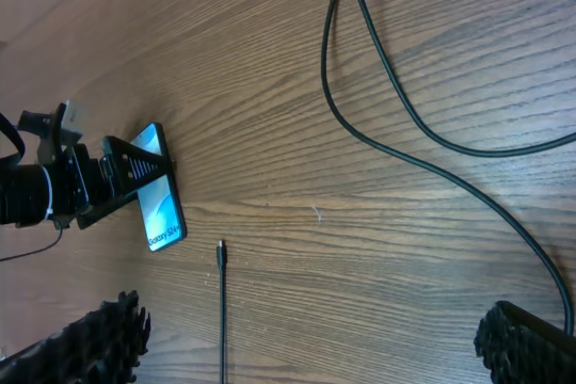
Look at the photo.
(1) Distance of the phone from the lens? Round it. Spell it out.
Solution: Forty-four centimetres.
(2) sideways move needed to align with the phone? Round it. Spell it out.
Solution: Left by twenty-one centimetres.
